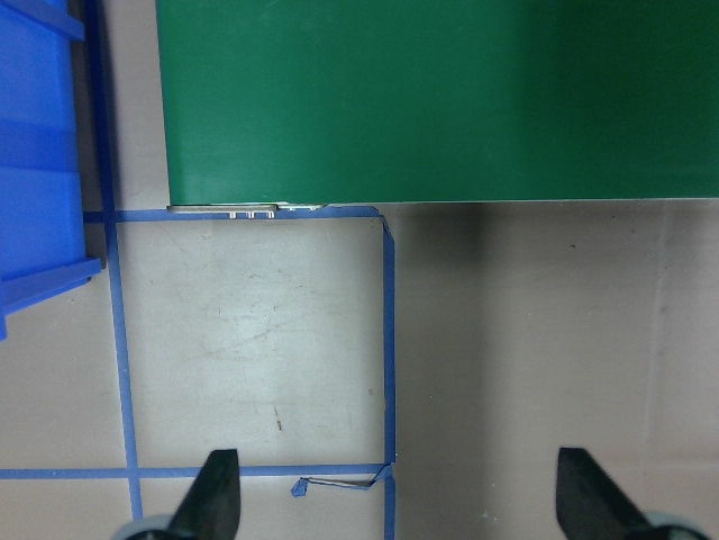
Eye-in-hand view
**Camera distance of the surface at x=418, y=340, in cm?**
47.0

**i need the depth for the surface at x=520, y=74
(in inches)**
14.4

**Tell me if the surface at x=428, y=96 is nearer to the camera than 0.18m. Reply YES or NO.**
NO

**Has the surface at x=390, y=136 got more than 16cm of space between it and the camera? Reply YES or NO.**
YES

